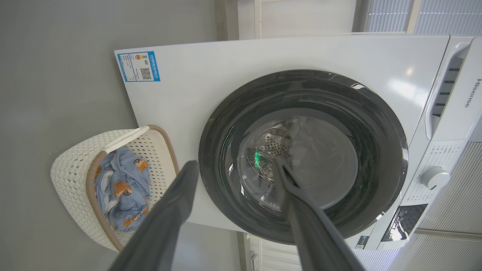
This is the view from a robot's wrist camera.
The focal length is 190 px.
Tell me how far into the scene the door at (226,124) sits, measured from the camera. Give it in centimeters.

roughly 40 cm

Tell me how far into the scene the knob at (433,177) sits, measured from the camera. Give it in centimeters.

roughly 37 cm

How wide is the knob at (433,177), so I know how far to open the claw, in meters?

roughly 0.05 m

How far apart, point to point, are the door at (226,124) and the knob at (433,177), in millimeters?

roughly 450 mm

